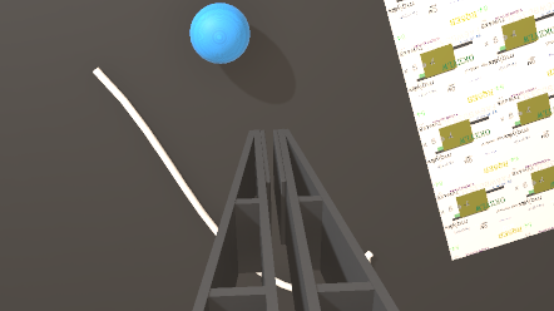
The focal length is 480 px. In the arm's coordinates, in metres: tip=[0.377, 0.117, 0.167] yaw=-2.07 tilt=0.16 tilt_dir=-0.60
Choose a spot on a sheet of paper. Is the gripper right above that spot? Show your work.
Sheet of paper: pixel (488, 69)
Where the gripper would land: (244, 36)
Error right in the picture ≈ 0.211 m
Error up in the picture ≈ -0.043 m
Picture right, in the arm's axes = (cos(yaw), sin(yaw)) = (cos(-2.07), sin(-2.07)) = (-0.479, -0.878)
Picture up, in the arm's axes = (-sin(yaw), cos(yaw)) = (0.878, -0.479)
Move = error right × picture right + error up × picture up = 0.211 × (-0.479, -0.878) + (-0.043) × (0.878, -0.479) = (-0.139, -0.165) m
New position = tip + move = (0.377, 0.117) + (-0.139, -0.165) = (0.238, -0.048) m
Distance to move = √((-0.139)² + (-0.165)²) = 0.216 m
Lined up (within 0.02 m)? 0.216 ≥ 0.02, so no
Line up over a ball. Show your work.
Ball: pixel (219, 33)
Where the gripper would land: (244, 36)
Error right in the picture ≈ -0.018 m
Error up in the picture ≈ 0.004 m
Picture right, in the arm's axes = (cos(yaw), sin(yaw)) = (cos(-2.07), sin(-2.07)) = (-0.479, -0.878)
Picture up, in the arm's axes = (-sin(yaw), cos(yaw)) = (0.878, -0.479)
Move = error right × picture right + error up × picture up = -0.018 × (-0.479, -0.878) + 0.004 × (0.878, -0.479) = (0.012, 0.014) m
New position = tip + move = (0.377, 0.117) + (0.012, 0.014) = (0.389, 0.131) m
Distance to move = √(0.012² + 0.014²) = 0.018 m
Lined up before the move (within 0.02 m)? 0.018 < 0.02, so yes
